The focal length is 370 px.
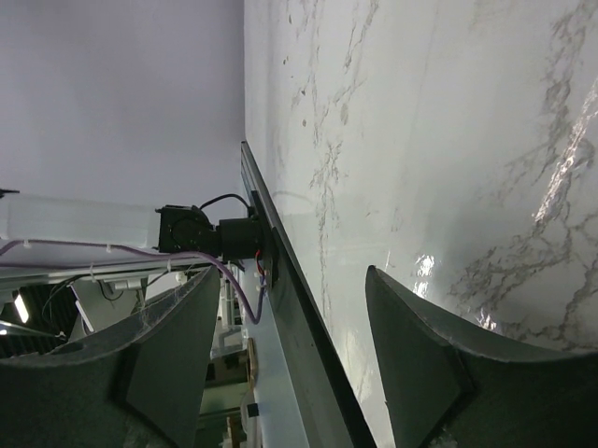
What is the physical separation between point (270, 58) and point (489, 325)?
40.1 cm

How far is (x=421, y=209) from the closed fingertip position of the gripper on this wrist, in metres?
0.061

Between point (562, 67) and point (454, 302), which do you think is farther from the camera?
point (454, 302)

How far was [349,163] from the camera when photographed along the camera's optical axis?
0.740 ft

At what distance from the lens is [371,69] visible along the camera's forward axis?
189 millimetres

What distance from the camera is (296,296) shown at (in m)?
0.382

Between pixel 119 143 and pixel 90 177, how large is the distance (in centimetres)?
9.9

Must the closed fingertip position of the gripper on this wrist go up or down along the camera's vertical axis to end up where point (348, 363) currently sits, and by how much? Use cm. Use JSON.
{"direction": "down", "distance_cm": 7.6}

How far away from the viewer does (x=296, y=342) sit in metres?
0.391

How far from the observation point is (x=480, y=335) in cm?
8.0

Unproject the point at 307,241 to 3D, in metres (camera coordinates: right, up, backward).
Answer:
(0.010, -0.015, -0.336)

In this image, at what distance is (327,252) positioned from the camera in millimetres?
282

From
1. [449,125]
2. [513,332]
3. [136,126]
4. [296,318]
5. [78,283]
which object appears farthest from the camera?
[78,283]

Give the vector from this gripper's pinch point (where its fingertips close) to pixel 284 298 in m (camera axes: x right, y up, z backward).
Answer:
(-0.013, -0.066, -0.286)

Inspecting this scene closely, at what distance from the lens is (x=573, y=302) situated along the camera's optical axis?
0.300ft

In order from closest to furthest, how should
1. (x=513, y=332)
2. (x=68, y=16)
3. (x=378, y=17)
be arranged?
(x=513, y=332) → (x=378, y=17) → (x=68, y=16)

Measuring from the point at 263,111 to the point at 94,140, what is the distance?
40.8cm

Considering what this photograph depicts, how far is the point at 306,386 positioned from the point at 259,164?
342 mm

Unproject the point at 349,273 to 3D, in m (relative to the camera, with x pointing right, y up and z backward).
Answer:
(0.034, -0.032, -0.239)

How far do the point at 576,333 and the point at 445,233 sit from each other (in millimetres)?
56

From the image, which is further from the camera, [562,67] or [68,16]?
[68,16]

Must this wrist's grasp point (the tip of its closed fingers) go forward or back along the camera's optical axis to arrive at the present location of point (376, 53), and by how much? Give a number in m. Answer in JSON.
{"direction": "forward", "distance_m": 0.033}

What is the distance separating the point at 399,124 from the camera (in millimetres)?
166

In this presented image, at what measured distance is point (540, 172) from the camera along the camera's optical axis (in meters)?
0.098

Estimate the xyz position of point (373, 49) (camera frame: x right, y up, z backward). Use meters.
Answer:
(0.039, 0.089, -0.185)

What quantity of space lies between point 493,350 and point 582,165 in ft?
0.175
